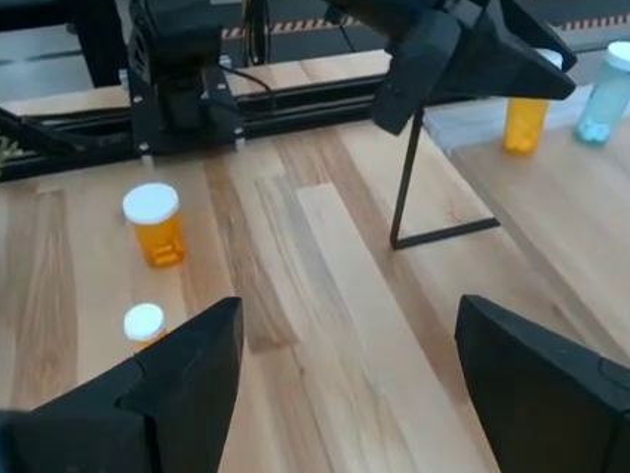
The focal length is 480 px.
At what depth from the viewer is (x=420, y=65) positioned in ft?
0.728

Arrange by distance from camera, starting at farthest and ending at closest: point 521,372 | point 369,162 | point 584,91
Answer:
point 369,162 > point 584,91 > point 521,372

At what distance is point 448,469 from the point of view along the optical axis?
0.321 metres

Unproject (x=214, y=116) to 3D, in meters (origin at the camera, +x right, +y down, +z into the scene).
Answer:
(-0.118, -0.141, 0.559)

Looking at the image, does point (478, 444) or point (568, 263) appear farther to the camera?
point (478, 444)

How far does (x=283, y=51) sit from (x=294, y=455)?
99.62 inches

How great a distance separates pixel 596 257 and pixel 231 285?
283 mm

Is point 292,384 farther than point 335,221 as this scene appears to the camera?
No

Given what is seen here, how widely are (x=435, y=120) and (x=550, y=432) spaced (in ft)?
0.994

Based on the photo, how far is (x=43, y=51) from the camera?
7.998 ft

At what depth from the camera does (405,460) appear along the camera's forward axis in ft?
1.066

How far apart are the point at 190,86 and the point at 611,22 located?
11.294 ft

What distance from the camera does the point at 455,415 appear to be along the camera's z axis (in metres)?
0.347

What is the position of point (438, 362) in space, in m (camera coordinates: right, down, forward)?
(0.096, 0.099, 0.377)

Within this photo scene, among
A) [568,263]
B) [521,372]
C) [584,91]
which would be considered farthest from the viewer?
[584,91]

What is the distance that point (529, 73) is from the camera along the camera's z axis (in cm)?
27.1

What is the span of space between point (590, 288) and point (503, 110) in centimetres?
16.6

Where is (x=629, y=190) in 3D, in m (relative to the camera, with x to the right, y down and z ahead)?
(0.195, -0.029, 0.298)

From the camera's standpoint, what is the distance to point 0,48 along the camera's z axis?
246.0 cm

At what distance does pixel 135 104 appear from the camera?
0.585 metres

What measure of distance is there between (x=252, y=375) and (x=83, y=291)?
17.5cm

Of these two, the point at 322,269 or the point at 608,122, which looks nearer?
the point at 608,122

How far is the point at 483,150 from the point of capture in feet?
1.064
